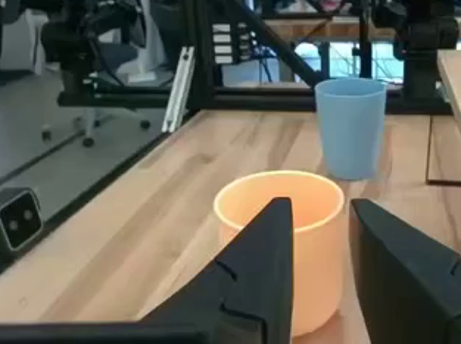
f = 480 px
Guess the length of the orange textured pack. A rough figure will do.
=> I can't answer that: there isn't an orange textured pack in the photo.
Point to an orange mug.
=> (x=318, y=259)
Jaw opening for the blue cup? A rough figure will do.
=> Approx. 69 mm
